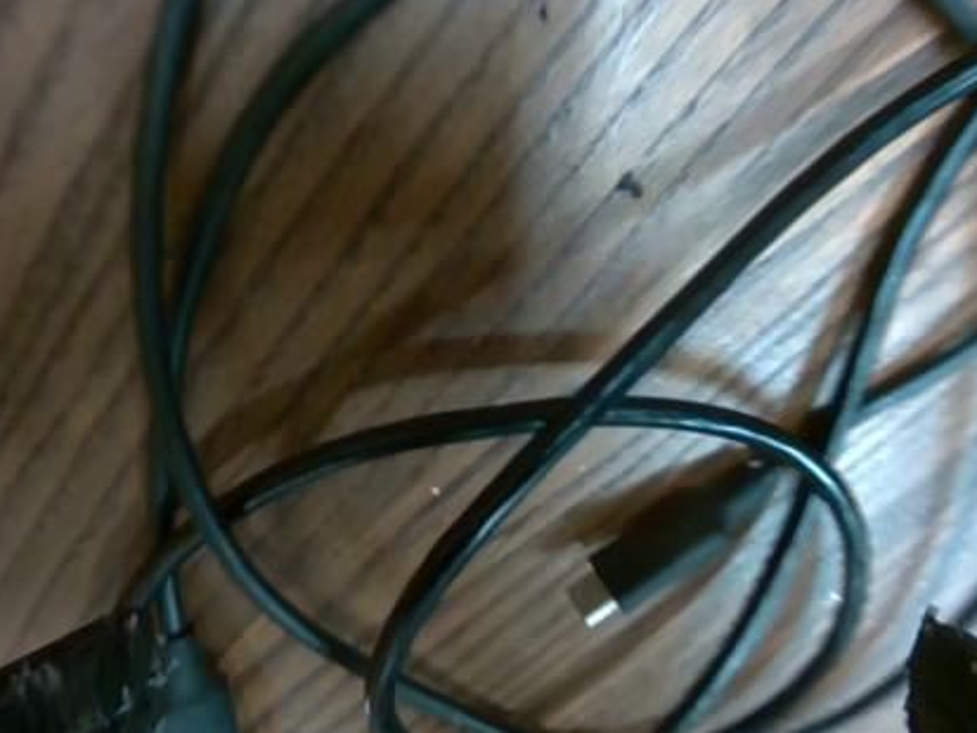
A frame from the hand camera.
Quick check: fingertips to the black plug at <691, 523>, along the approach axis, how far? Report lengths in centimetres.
4.2
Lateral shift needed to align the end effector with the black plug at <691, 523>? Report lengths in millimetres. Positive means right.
26
